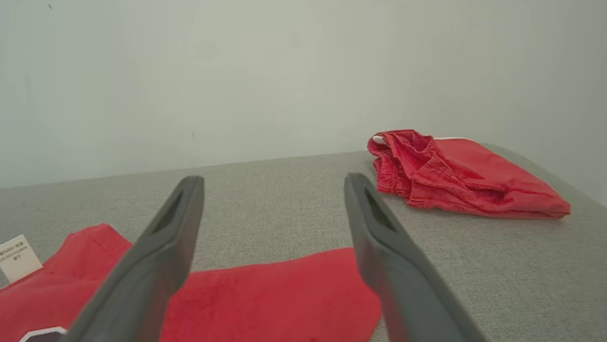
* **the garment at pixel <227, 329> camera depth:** 22.3 cm.
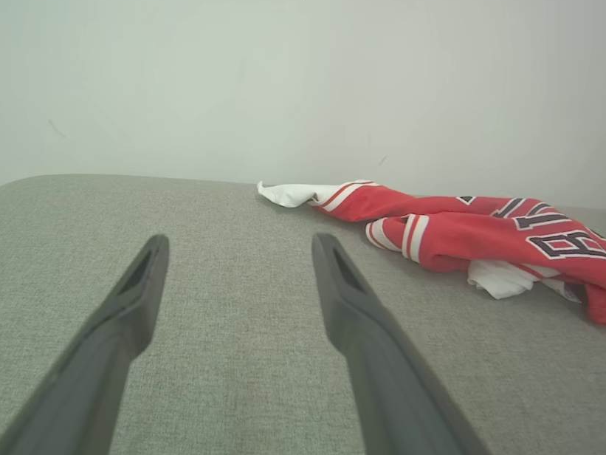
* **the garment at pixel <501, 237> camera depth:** 30.2 cm.
